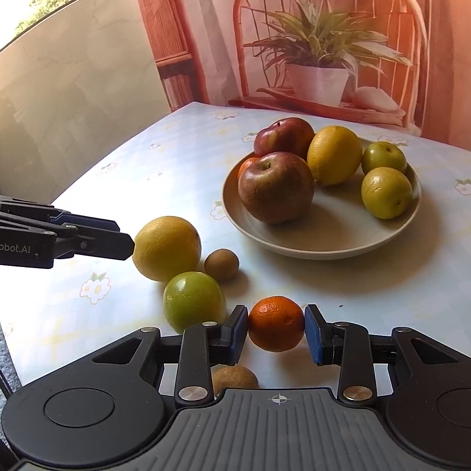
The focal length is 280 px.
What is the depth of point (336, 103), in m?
0.504
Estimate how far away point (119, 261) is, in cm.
26.6
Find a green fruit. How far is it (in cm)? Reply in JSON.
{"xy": [192, 301], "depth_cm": 17.5}
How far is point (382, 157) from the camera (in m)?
0.251
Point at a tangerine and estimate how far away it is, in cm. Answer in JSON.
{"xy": [276, 323], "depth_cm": 13.5}
